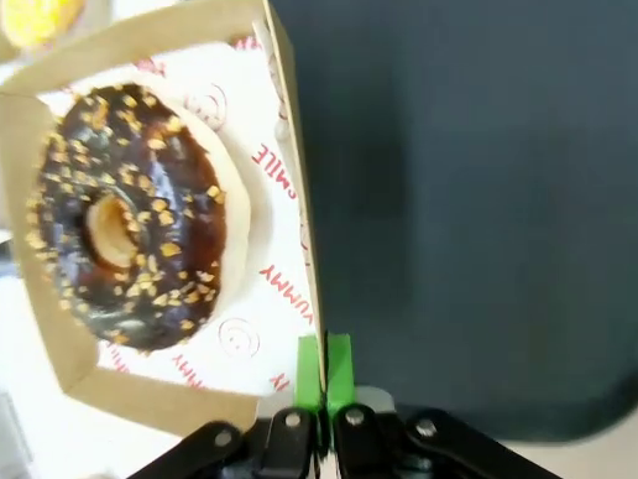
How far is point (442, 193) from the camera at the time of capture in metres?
0.215

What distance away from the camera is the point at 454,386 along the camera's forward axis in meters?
0.231

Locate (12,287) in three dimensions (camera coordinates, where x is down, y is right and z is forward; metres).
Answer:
(0.050, -0.303, 0.372)

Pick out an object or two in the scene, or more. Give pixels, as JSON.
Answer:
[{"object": "brown cardboard holder", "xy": [283, 113]}]

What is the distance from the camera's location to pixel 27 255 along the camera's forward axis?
15.6 centimetres

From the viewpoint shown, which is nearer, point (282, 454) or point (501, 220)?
point (282, 454)

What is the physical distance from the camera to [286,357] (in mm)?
157

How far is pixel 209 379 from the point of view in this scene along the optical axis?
169 mm

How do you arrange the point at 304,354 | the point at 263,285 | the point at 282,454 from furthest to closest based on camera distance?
the point at 263,285 → the point at 304,354 → the point at 282,454

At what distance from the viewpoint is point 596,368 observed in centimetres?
20.1

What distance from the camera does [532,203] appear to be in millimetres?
200

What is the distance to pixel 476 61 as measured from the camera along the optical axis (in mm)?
195

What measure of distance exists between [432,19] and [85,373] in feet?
0.777

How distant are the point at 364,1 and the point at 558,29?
99mm

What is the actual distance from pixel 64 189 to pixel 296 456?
0.347 ft

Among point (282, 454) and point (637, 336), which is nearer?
point (282, 454)

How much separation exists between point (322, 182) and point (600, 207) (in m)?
0.144

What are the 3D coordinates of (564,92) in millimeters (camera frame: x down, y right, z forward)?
(-69, 118, 183)
